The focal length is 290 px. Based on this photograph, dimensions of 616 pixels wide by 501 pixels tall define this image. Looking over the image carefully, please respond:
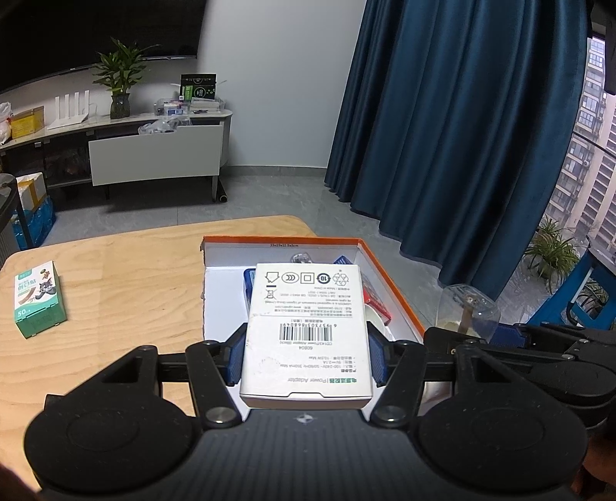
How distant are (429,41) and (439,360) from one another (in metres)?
1.491

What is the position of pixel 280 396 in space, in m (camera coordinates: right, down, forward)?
(-0.010, 0.056, 0.110)

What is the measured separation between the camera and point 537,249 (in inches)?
58.13

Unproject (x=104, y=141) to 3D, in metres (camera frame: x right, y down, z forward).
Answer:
(-0.837, -0.506, 0.894)

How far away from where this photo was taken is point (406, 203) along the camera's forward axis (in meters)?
1.294

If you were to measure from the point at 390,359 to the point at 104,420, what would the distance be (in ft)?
0.320

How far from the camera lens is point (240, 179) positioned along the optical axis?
1687mm

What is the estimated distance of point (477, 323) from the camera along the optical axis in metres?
0.153

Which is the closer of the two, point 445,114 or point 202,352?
point 202,352

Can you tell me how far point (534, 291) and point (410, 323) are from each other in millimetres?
1549

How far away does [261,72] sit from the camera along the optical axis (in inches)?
53.49

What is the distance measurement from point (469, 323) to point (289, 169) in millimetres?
1818

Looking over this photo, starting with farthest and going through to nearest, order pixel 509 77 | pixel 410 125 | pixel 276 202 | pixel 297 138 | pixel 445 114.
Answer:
pixel 297 138, pixel 276 202, pixel 410 125, pixel 445 114, pixel 509 77

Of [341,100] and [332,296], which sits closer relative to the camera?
[332,296]

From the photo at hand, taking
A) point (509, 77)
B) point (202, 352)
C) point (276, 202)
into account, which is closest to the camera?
point (202, 352)

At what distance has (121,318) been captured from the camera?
0.280 m

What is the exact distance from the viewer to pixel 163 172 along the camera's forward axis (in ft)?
3.608

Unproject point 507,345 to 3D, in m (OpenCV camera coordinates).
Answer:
(0.143, 0.058, 0.159)

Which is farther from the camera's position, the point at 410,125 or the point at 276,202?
the point at 276,202

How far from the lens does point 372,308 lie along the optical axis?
0.316 metres

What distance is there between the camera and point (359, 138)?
145.6 centimetres

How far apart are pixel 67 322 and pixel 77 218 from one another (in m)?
1.212

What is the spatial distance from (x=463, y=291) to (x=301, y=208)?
1.374m
